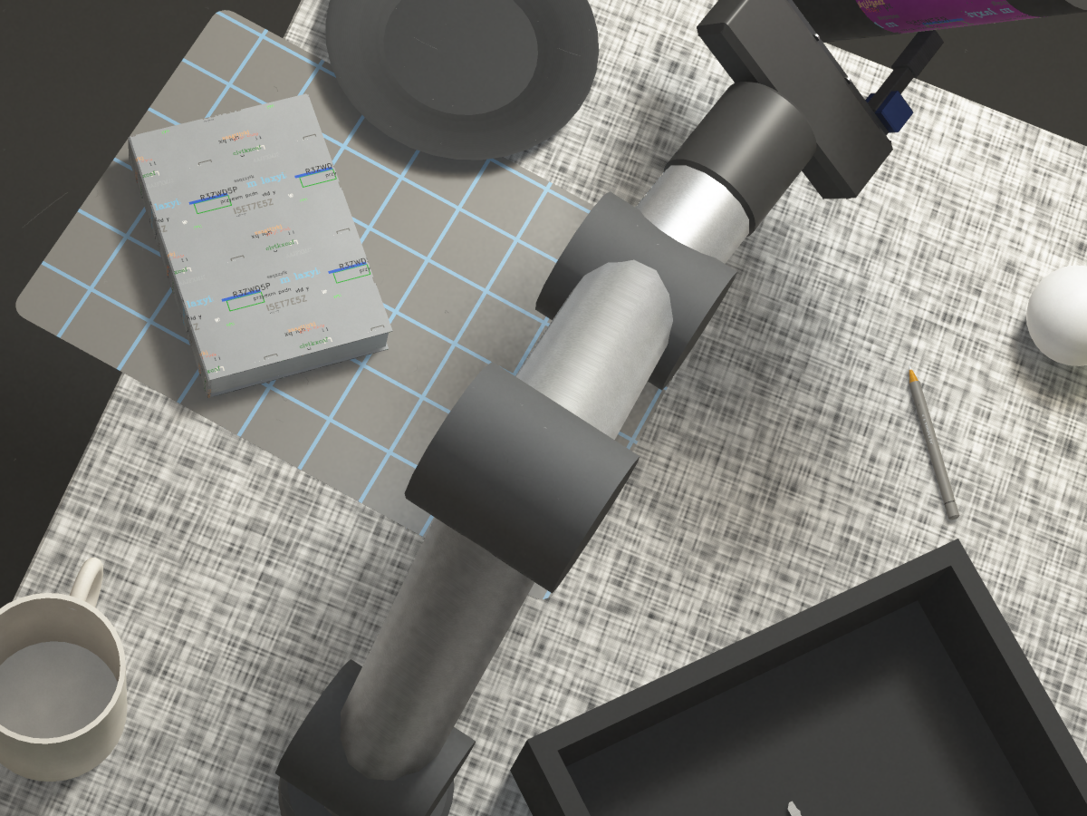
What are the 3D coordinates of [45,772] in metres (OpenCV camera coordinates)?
(-0.289, 0.211, 1.431)

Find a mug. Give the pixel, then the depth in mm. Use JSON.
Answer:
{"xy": [60, 682], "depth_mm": 1472}

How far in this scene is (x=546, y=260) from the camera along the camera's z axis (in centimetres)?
162.7

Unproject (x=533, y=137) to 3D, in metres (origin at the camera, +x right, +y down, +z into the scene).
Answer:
(-0.006, -0.180, 1.642)

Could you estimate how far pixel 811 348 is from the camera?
1632 millimetres

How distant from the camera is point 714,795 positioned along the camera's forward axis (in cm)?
150.6

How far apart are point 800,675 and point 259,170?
47.2cm

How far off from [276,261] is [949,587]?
0.469 m

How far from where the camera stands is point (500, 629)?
1.249m

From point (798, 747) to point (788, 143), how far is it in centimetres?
38.3

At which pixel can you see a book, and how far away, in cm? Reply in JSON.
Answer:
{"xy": [258, 245], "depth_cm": 156.8}

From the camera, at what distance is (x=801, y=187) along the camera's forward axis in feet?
5.498

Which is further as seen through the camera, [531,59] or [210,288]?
[531,59]

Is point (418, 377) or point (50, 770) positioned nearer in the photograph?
point (50, 770)

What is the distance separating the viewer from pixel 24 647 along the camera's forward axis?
58.13 inches

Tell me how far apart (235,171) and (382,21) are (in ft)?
0.542

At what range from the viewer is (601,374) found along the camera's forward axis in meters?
1.234

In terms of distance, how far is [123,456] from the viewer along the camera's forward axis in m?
1.534

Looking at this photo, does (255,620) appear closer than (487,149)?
Yes
